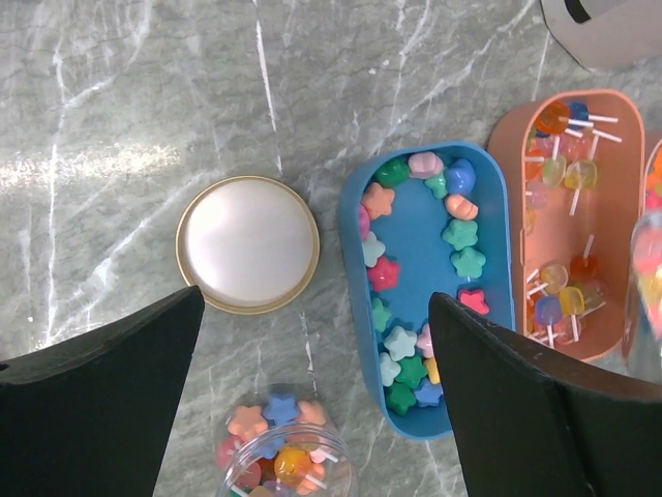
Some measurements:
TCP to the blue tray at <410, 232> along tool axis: 107 mm
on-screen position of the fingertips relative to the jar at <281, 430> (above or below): Above
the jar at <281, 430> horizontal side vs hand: Left
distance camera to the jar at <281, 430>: 226 mm
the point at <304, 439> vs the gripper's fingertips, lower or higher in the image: Lower
